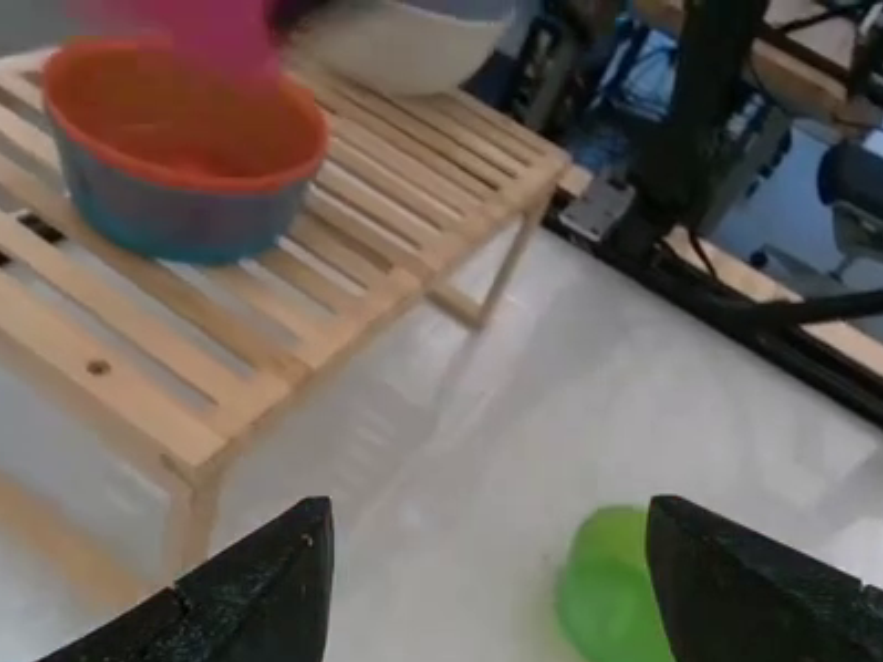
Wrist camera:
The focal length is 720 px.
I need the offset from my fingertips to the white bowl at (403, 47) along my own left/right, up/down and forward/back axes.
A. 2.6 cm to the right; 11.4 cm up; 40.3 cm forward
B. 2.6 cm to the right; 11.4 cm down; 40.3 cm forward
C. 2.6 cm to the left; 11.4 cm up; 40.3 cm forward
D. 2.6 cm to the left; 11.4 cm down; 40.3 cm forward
C. 2.6 cm to the left; 11.4 cm up; 40.3 cm forward
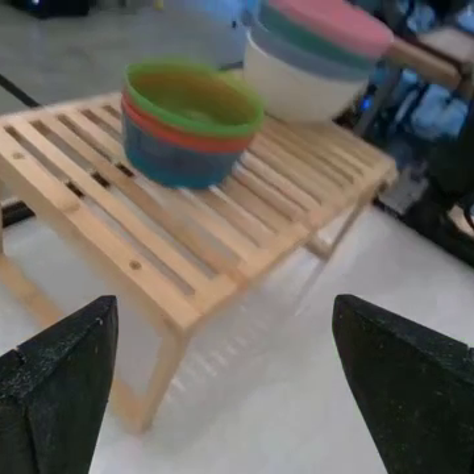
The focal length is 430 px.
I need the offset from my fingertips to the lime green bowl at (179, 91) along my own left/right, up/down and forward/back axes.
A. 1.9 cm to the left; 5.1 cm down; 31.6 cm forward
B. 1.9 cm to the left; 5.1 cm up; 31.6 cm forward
B. 1.9 cm to the left; 5.1 cm up; 31.6 cm forward
